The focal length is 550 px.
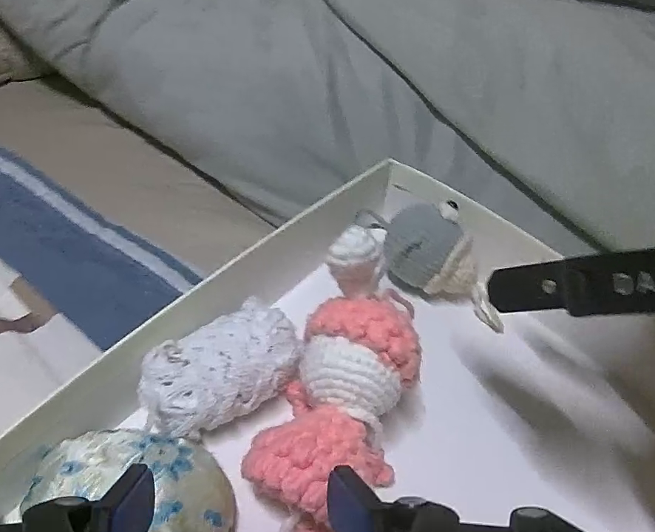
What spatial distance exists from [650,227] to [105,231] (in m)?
0.349

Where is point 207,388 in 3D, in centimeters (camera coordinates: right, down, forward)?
(-5.2, 5.3, 23.0)

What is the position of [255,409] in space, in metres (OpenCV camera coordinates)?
(-0.035, 0.070, 0.260)

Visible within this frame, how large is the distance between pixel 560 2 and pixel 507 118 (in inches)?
7.30

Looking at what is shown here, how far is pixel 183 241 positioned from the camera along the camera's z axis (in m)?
0.372

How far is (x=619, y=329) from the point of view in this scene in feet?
0.988

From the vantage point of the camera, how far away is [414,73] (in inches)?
14.30

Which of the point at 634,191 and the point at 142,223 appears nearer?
the point at 634,191

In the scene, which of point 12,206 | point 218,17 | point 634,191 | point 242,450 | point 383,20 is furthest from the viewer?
point 218,17

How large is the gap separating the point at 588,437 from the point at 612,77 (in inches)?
9.31

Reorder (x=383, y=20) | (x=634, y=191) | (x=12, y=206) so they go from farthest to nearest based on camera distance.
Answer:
(x=383, y=20), (x=12, y=206), (x=634, y=191)

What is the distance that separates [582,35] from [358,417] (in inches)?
13.37

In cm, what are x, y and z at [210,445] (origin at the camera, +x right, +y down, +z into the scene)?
(-5.4, 8.3, 24.3)

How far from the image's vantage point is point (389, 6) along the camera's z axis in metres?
0.385

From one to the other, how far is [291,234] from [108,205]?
0.168 metres

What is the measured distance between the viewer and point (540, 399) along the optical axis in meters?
0.294

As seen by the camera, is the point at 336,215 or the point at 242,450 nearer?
the point at 242,450

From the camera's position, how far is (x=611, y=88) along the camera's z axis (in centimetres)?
32.6

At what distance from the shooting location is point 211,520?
0.652ft

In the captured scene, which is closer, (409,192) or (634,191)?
(634,191)

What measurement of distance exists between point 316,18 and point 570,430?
340 millimetres

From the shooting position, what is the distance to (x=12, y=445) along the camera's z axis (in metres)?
0.189

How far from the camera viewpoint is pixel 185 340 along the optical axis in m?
0.247
